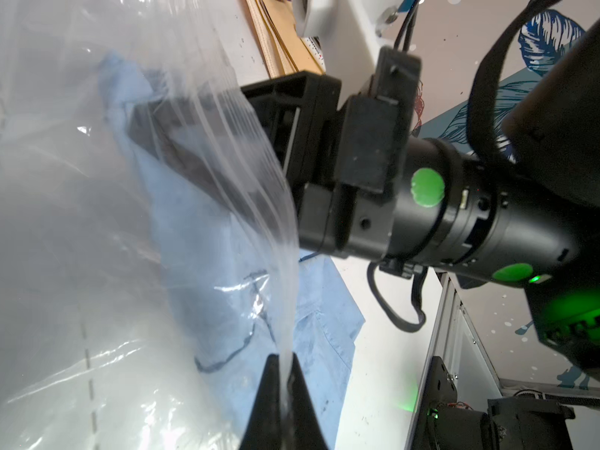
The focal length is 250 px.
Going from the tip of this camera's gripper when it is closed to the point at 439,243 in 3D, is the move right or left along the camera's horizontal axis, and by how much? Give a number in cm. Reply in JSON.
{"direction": "right", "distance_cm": 6.7}

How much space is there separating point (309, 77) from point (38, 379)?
0.622 feet

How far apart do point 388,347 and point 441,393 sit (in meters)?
0.131

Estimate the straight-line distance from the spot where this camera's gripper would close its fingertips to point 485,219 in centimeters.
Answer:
9.6

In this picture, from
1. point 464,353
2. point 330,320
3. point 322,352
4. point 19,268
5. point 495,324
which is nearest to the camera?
point 19,268

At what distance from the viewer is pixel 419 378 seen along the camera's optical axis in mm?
391

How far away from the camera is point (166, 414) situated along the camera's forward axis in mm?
147

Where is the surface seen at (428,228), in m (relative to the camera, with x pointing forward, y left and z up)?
(0.111, -0.053, -0.001)

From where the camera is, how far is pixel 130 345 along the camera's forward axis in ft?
0.463

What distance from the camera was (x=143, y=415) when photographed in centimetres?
13.9

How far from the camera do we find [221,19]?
0.291 m

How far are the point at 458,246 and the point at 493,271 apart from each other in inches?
0.85

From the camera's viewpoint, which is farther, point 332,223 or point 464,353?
point 464,353

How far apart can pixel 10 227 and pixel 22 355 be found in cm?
6.0

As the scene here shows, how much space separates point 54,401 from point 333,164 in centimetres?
17.2

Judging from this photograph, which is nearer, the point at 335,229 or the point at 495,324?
the point at 335,229

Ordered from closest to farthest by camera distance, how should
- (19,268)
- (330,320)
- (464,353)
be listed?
(19,268) → (330,320) → (464,353)

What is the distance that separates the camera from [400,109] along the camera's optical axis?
3.77 inches

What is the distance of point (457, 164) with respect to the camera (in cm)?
11.1

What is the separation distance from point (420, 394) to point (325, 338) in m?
0.214

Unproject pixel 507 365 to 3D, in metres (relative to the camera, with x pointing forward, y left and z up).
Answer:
(0.622, -0.469, -0.300)

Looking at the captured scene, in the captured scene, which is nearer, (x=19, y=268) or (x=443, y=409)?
(x=19, y=268)

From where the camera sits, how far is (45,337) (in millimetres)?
119

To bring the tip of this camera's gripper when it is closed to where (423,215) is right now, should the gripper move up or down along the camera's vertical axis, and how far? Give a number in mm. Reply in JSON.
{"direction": "up", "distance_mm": 52}

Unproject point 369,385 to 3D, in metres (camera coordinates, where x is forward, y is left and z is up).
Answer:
(0.306, -0.080, -0.176)

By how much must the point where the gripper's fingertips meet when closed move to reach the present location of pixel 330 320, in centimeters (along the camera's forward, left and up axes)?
(18.9, -4.1, -5.0)

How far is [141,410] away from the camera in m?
0.139
